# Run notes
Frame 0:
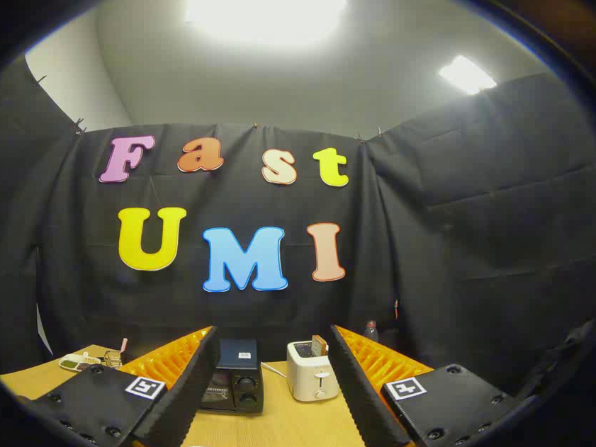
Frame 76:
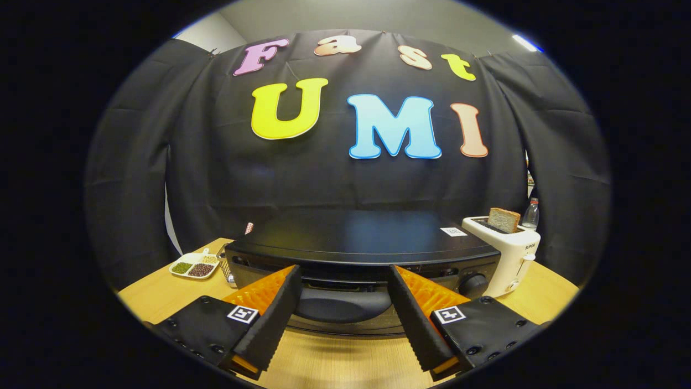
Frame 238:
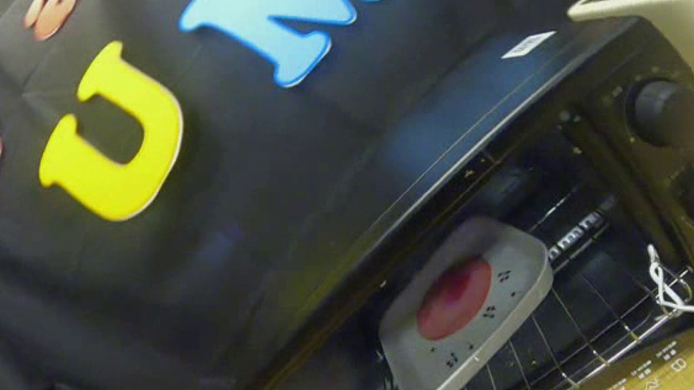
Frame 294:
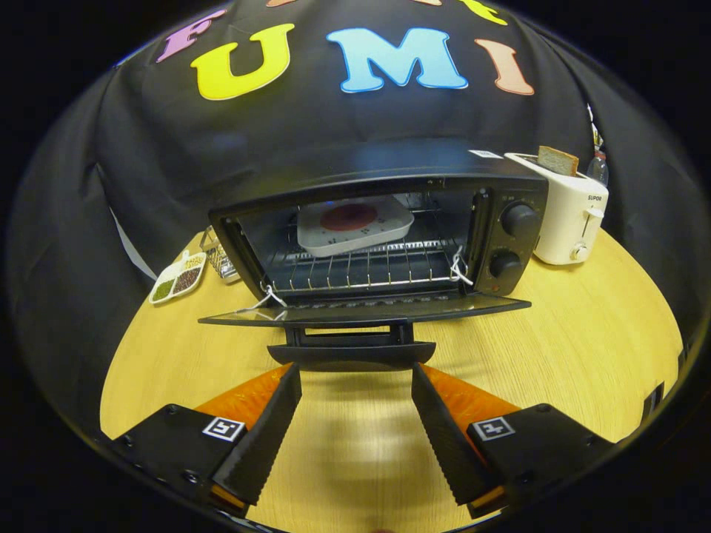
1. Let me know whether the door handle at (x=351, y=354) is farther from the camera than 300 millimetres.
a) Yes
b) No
b) No
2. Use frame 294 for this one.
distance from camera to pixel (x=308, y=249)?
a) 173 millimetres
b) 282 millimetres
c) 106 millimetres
b) 282 millimetres
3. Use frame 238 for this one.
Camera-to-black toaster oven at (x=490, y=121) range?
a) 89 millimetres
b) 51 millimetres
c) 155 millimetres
c) 155 millimetres
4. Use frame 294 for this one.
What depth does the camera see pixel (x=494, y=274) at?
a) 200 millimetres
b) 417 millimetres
a) 200 millimetres
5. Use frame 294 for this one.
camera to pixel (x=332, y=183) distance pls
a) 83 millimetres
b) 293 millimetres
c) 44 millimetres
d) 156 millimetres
d) 156 millimetres
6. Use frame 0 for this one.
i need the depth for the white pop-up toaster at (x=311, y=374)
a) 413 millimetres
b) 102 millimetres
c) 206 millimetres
a) 413 millimetres
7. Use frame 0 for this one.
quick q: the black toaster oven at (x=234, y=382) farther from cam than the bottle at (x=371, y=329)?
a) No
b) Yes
a) No
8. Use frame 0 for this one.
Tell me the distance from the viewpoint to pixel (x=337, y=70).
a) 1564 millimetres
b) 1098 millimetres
a) 1564 millimetres
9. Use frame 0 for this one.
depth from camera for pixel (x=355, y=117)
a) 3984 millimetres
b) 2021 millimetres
b) 2021 millimetres
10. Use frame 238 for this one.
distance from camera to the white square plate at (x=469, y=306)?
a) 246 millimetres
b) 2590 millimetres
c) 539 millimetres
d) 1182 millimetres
a) 246 millimetres
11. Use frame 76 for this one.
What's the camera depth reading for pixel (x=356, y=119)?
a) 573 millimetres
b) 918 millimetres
a) 573 millimetres
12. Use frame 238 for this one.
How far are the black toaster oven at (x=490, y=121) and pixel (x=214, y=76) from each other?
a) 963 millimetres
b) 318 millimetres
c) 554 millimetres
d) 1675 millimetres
c) 554 millimetres
